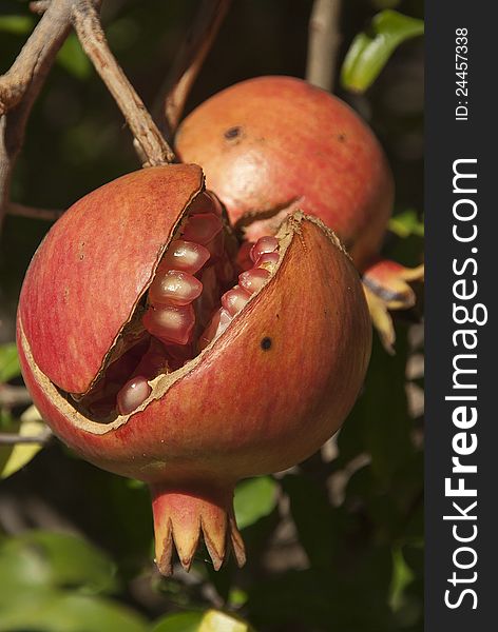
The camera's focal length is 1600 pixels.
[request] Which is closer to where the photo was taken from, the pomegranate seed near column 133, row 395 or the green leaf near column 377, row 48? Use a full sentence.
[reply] Of the pomegranate seed near column 133, row 395 and the green leaf near column 377, row 48, the camera is closer to the pomegranate seed.
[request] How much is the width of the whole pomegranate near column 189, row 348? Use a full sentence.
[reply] The whole pomegranate near column 189, row 348 is approximately 8 centimetres in width.
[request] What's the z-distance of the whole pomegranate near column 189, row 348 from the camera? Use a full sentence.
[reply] Measured from the camera, the whole pomegranate near column 189, row 348 is 40 centimetres away.
